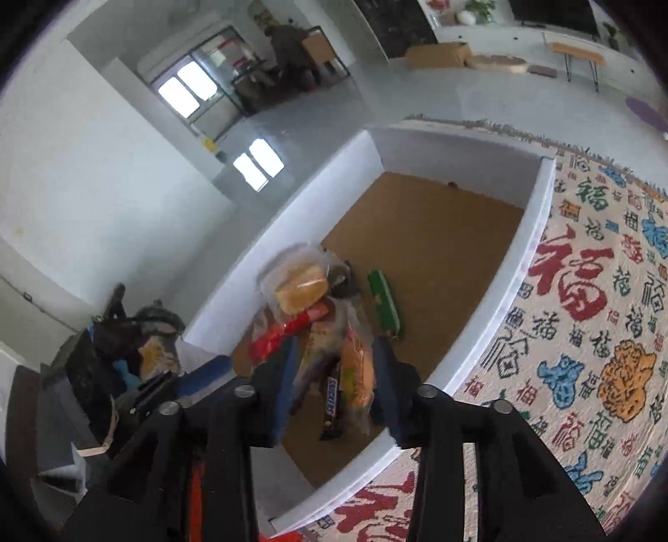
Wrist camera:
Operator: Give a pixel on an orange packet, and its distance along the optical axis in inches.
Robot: (357,371), 11 inches
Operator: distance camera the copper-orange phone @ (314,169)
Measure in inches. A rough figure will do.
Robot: I can't spot any copper-orange phone.
